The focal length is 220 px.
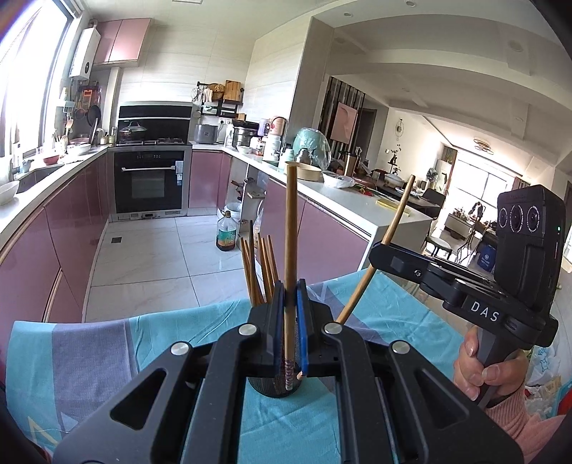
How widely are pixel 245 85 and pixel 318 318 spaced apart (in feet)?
9.575

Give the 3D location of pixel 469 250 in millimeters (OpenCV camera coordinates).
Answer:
(3507, 401, 3154)

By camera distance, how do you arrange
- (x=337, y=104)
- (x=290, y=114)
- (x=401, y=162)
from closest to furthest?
(x=290, y=114), (x=337, y=104), (x=401, y=162)

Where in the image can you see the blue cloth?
(107, 343)

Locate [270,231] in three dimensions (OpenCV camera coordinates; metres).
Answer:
(-0.106, 0.007, 1.393)

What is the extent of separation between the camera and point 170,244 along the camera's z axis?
169.7cm

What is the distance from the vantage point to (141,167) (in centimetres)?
171.2

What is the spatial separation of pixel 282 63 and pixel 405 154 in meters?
4.030

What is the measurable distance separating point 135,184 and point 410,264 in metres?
2.305

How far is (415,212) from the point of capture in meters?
1.038

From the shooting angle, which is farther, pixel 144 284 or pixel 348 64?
pixel 348 64

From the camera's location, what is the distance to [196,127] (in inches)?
77.25

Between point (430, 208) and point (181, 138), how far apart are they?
9.149 feet

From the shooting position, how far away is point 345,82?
3.013 metres

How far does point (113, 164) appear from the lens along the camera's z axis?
1517 millimetres

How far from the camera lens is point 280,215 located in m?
1.281

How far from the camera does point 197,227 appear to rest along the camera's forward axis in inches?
81.09
